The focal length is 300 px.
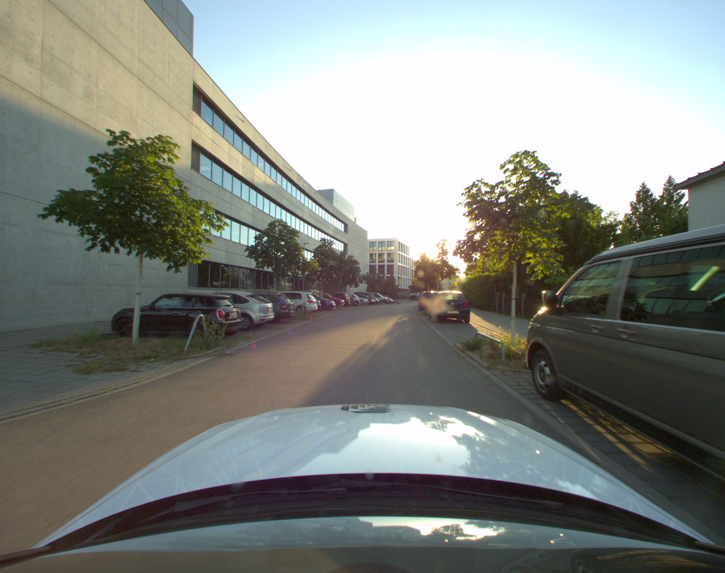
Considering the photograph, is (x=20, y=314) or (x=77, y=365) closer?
(x=77, y=365)

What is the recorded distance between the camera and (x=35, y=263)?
1006 cm

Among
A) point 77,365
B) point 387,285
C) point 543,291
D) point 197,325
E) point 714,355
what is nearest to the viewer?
point 714,355

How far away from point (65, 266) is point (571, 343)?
1533cm

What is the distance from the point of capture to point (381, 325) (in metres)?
13.1

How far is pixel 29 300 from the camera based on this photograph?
9.95m

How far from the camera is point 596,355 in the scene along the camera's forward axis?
3.03 meters

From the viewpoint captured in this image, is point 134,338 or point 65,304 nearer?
point 134,338

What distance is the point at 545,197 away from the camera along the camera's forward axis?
19.6ft

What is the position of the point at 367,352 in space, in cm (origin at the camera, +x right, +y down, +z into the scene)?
(12, 160, 738)

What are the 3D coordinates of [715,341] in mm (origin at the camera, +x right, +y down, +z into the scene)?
(2282, 349, 1960)

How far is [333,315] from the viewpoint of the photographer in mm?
18683

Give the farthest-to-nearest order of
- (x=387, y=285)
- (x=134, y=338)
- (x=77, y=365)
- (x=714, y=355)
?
(x=387, y=285) > (x=134, y=338) > (x=77, y=365) > (x=714, y=355)

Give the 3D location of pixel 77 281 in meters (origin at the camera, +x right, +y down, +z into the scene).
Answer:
(-10.83, -0.20, 11.46)

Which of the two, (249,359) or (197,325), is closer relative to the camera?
(249,359)

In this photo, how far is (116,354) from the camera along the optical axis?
6.73m

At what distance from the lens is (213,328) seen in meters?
7.77

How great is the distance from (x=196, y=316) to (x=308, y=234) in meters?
32.1

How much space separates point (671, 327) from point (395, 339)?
7.27 m

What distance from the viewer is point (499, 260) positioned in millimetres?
6740

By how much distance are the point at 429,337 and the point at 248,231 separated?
20320 millimetres

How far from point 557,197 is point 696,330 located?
15.6 feet

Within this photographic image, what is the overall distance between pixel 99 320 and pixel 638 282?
1643cm
